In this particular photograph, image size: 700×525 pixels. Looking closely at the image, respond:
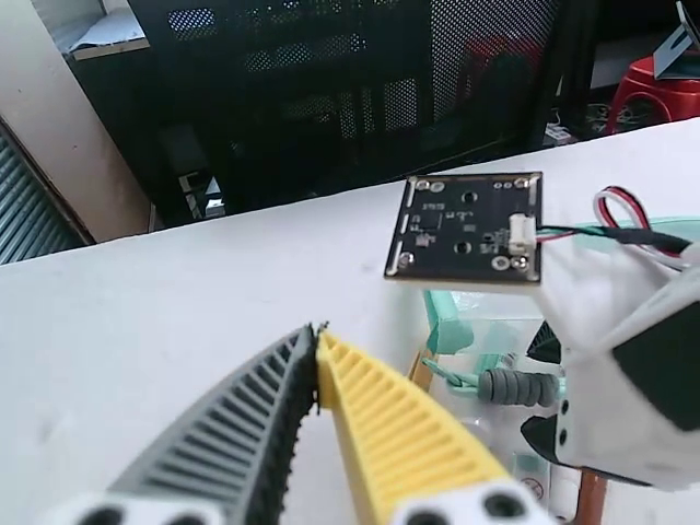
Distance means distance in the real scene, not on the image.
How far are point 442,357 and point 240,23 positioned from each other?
35.3cm

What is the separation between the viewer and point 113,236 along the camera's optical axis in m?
1.023

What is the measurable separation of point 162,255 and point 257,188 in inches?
8.72

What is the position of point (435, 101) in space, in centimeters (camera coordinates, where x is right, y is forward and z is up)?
(9.5, 54.8, 17.8)

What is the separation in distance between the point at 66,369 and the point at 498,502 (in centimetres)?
32.3

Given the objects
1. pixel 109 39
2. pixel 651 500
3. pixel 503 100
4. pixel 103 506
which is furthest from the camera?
pixel 109 39

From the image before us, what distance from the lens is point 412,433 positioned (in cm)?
9.9

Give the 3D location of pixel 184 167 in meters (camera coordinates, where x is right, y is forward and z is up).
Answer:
(-0.474, 1.410, 0.268)

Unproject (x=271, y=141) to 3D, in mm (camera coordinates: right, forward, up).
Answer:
(-89, 558, 136)

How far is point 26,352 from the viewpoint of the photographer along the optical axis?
1.125 ft

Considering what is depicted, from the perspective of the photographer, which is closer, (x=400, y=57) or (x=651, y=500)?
(x=651, y=500)

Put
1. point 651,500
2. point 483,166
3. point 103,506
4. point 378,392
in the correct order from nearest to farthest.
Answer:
point 103,506 → point 378,392 → point 651,500 → point 483,166

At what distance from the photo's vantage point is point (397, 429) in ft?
0.331

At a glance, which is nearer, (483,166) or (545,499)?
(545,499)

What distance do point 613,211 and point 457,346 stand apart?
18.5 cm

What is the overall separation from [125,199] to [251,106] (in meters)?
0.760

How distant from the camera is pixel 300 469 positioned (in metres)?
0.242

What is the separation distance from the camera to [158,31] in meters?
0.449

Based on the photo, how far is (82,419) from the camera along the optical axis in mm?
289

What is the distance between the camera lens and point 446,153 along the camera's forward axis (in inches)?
23.61

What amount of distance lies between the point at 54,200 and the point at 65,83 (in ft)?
1.098

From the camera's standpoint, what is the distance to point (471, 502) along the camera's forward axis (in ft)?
0.258

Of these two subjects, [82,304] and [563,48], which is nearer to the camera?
[82,304]
